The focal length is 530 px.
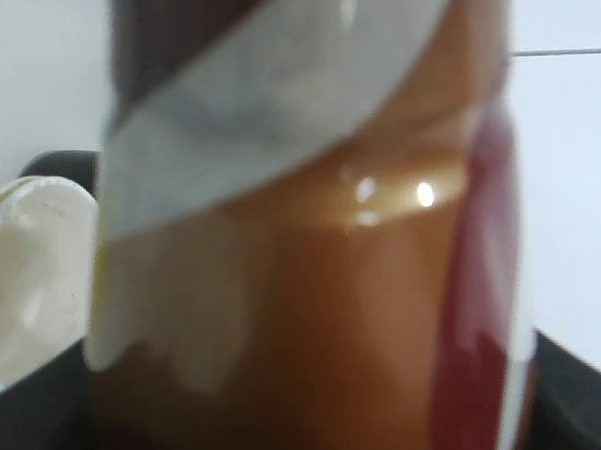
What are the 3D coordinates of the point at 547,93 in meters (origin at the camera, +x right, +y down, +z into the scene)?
(0.209, -0.112, 0.446)

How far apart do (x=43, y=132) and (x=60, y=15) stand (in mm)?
69

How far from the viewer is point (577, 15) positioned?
447 mm

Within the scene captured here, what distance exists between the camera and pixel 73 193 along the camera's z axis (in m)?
0.165

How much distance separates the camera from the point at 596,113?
1.451ft

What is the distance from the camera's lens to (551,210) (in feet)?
1.437

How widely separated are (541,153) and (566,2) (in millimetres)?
132

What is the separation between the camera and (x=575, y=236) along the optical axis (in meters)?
0.434

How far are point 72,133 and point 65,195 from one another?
13.4 centimetres

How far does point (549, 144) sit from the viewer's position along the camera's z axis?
44.4 cm

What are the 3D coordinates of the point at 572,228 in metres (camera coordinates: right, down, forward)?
(0.222, 0.003, 0.435)

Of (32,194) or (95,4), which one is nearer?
(32,194)

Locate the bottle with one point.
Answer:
(304, 242)

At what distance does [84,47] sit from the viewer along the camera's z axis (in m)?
0.301

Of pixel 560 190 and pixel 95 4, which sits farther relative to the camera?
pixel 560 190

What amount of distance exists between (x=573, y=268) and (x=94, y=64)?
1.254 ft

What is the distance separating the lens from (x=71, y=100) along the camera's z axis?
287mm
